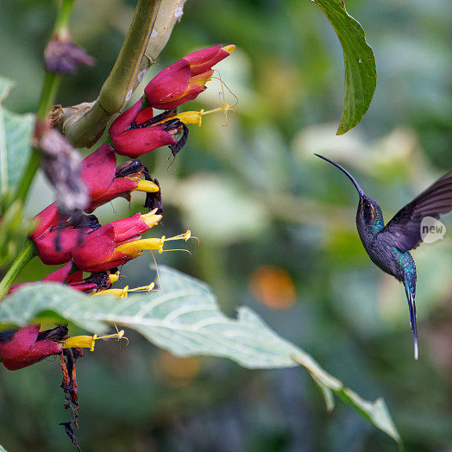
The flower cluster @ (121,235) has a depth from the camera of 62.4 centimetres.
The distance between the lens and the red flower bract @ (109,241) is 60.2 centimetres.
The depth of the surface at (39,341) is 60.6 centimetres.
